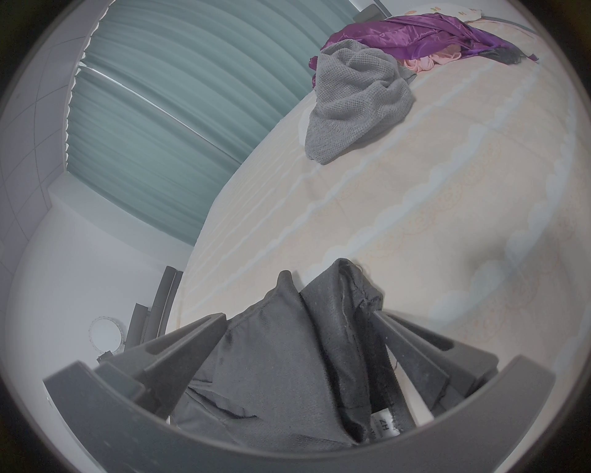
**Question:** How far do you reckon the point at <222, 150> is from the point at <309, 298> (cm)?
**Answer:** Roughly 163 centimetres.

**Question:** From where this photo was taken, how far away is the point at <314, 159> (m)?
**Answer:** Roughly 0.23 metres.

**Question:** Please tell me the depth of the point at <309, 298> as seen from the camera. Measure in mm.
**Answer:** Roughly 120 millimetres.

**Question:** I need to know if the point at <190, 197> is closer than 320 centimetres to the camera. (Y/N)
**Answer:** Y.

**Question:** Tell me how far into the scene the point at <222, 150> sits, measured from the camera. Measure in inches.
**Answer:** Roughly 52 inches.

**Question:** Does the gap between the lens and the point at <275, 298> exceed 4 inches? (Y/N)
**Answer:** Y.

